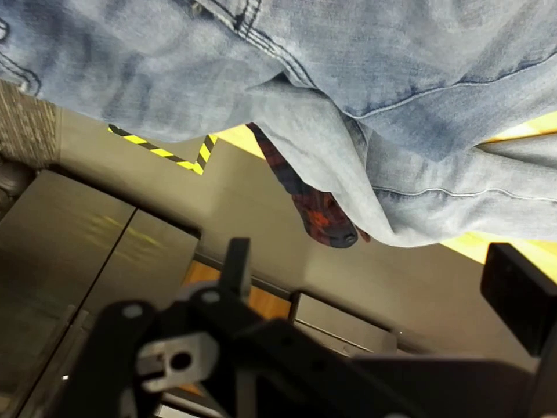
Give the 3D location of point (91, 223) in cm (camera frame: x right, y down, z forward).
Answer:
(-93.8, 7.2, 217.6)

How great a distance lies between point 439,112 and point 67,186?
2257mm

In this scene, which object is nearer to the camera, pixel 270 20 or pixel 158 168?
pixel 270 20

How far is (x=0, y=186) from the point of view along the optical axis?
2.148 metres

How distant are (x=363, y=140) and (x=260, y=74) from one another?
15.3cm

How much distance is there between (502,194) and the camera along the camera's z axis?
0.452m

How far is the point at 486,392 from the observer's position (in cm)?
8.4

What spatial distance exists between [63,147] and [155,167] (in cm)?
47.7

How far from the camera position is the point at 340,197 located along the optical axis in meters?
0.426

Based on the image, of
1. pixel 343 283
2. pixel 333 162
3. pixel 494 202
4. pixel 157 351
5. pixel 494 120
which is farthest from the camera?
pixel 343 283

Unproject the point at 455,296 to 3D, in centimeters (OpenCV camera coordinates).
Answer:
(103.0, 51.3, 245.1)

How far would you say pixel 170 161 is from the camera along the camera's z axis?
2.092 m

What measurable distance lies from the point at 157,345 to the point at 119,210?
231.8cm

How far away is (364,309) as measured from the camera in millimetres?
2807

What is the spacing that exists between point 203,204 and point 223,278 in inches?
86.72

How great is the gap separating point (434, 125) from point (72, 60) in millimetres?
242

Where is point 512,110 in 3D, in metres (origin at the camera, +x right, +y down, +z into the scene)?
(0.174, -0.074, 0.311)

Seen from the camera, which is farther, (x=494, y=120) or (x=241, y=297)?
(x=494, y=120)

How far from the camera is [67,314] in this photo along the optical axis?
6.328 feet

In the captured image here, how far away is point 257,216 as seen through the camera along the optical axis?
7.449 feet

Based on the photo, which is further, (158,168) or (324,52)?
(158,168)

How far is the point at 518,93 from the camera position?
30.0cm

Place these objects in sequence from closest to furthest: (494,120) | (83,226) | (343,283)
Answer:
(494,120) → (83,226) → (343,283)
